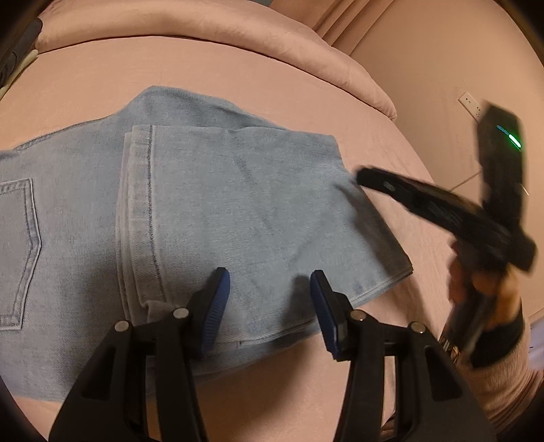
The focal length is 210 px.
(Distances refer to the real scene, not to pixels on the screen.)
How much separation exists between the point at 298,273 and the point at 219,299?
66 mm

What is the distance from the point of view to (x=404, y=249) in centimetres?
24.2

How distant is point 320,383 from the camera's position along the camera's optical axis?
0.11 meters

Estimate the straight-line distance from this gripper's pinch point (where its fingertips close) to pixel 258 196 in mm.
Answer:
59

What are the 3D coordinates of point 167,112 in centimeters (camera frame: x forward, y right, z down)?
(13.0, -8.1, -8.6)

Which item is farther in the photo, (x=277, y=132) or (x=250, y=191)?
(x=277, y=132)

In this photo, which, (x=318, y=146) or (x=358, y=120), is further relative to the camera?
(x=358, y=120)

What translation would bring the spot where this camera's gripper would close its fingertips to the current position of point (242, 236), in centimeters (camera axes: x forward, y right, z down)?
(0.1, -1.9, -2.6)

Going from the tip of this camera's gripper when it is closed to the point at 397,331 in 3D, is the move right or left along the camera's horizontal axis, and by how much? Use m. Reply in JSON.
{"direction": "right", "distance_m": 0.051}

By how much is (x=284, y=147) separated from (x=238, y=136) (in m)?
0.05

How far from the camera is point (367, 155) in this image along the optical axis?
0.33m

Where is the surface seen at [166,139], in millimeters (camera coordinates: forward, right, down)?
(125, -74, -59)

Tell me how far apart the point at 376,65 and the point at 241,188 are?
1399 millimetres

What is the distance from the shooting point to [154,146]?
0.390 feet

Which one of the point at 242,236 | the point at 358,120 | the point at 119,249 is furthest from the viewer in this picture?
the point at 358,120

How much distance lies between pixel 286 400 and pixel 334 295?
3.19 inches

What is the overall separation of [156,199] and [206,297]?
67 mm

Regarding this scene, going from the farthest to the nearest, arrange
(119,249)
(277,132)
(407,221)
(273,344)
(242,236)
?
(407,221), (277,132), (242,236), (273,344), (119,249)

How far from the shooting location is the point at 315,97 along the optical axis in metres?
0.35

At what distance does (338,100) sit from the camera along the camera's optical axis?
0.42 meters

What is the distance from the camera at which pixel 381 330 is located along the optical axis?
6.3cm

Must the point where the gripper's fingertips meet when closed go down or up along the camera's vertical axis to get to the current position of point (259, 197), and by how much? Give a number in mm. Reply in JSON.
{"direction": "up", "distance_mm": 53}

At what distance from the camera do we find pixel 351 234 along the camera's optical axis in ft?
0.59

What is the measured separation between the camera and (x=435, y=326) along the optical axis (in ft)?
0.68

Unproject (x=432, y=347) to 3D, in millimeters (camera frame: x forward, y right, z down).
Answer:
(49, 59, 46)

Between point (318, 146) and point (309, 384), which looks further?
point (318, 146)

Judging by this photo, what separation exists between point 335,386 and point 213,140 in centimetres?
20.7
